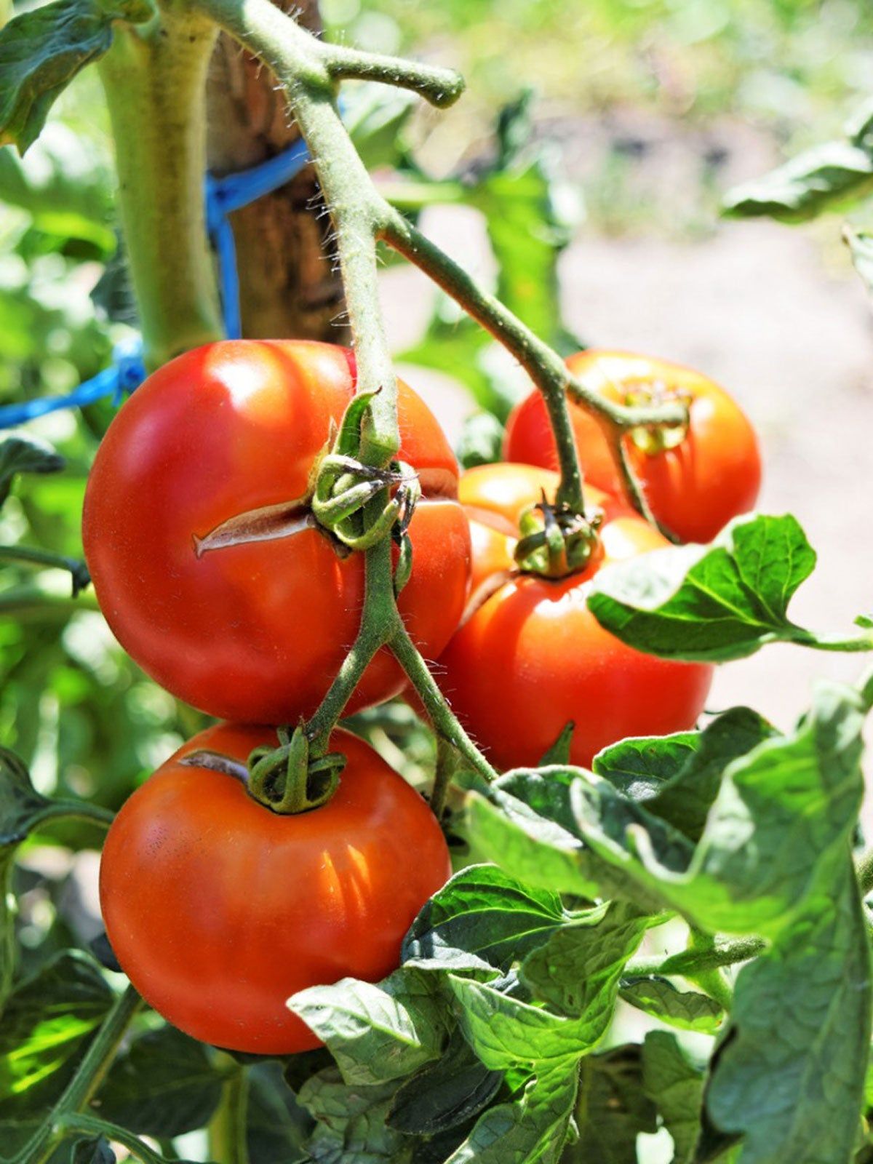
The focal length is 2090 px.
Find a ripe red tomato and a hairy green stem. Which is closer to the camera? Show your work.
Ripe red tomato: at (271, 585), depth ≈ 43.0 cm
Hairy green stem: at (164, 174), depth ≈ 52.0 cm
Comparison: 43.0 < 52.0
Answer: ripe red tomato
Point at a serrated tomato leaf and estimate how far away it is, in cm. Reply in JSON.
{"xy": [709, 594], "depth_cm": 40.9}
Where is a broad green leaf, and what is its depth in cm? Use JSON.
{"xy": [746, 826], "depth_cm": 35.5}
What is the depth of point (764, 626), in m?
0.416
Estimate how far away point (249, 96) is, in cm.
57.1
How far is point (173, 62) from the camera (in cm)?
49.8
